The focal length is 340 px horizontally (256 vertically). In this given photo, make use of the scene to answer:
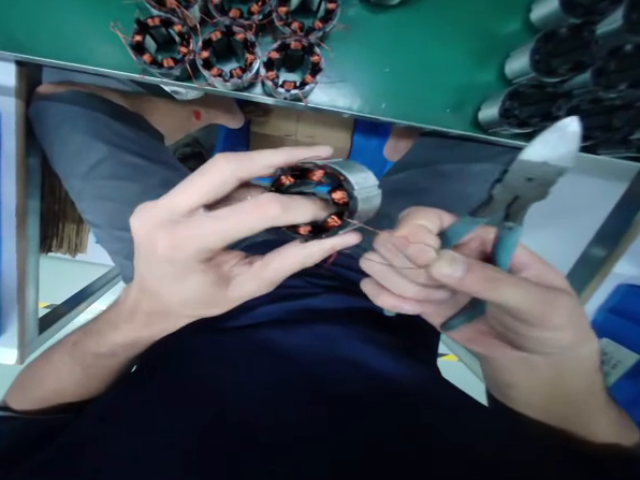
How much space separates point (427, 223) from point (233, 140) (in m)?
0.906

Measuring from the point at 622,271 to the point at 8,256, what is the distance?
890 mm

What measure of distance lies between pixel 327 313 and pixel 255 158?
242 millimetres

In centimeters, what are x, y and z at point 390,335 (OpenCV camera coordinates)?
(6.5, 12.2, 33.8)

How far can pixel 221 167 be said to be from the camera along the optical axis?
0.508 ft

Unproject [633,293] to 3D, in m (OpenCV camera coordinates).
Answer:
(0.429, 0.103, 0.566)

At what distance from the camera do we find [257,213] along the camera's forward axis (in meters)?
0.150

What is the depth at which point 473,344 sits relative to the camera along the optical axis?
0.239m

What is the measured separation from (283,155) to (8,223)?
470 millimetres

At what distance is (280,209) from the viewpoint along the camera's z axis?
152 millimetres

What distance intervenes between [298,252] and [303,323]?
0.187m

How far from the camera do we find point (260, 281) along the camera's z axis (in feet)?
0.591

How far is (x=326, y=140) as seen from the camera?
102.9cm

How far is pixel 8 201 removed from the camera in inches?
15.00

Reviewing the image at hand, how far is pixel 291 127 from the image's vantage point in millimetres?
1014

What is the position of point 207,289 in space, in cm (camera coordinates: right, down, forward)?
(-6.1, 3.6, 17.2)

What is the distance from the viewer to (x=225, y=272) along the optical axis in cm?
17.4
